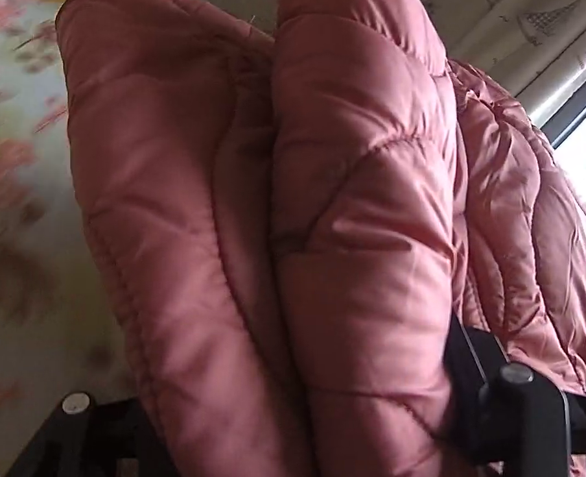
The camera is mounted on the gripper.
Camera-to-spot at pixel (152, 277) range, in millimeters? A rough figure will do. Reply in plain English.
Around 69 mm.

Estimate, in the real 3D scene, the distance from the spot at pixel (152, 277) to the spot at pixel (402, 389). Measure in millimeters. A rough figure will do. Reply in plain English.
They're about 50 mm apart.

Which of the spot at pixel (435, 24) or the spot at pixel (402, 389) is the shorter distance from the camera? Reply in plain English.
Going with the spot at pixel (402, 389).

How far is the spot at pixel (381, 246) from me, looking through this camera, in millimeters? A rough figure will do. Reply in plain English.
Roughly 71 mm from the viewpoint.

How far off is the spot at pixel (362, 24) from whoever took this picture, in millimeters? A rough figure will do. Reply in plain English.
Somewhere near 77 mm.

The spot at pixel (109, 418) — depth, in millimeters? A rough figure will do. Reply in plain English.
78 mm, roughly.

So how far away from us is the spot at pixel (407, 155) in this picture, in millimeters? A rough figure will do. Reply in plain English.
About 74 mm from the camera.

